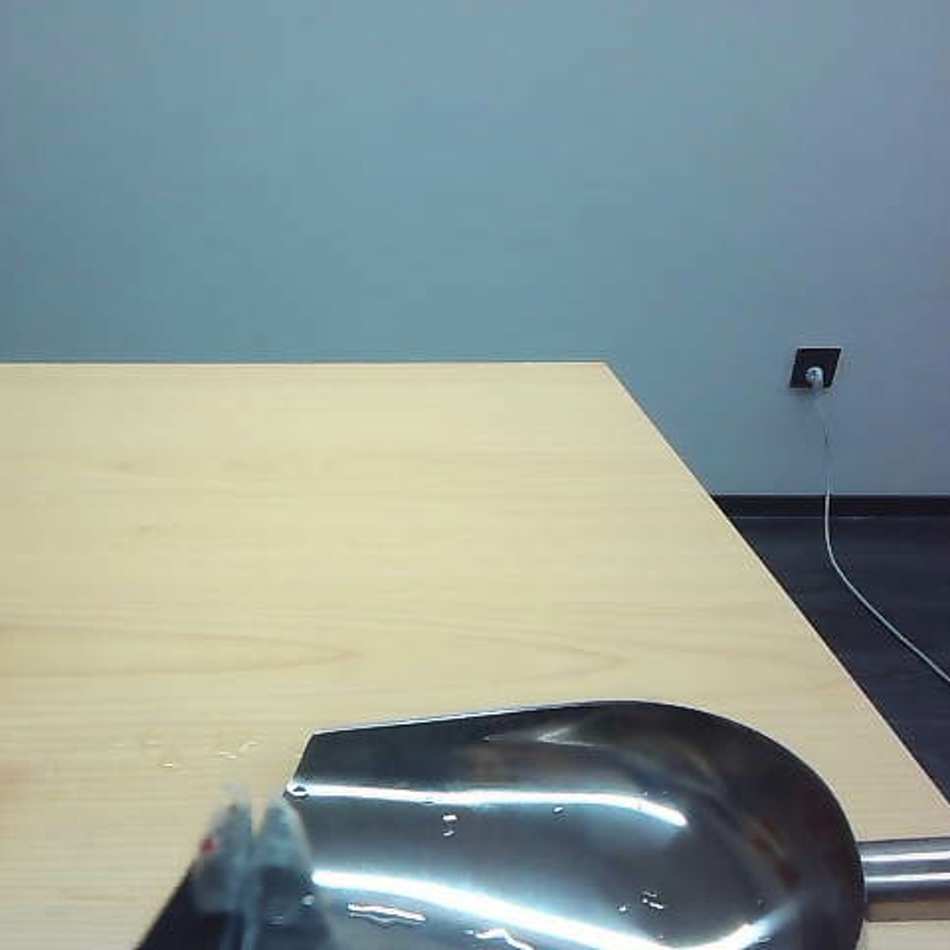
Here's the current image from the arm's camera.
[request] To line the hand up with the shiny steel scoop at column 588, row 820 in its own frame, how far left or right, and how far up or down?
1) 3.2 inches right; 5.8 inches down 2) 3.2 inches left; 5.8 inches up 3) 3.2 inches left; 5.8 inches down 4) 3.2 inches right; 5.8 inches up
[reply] 1) 3.2 inches right; 5.8 inches down
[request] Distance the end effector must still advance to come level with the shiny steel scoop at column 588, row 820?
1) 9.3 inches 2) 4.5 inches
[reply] 2) 4.5 inches
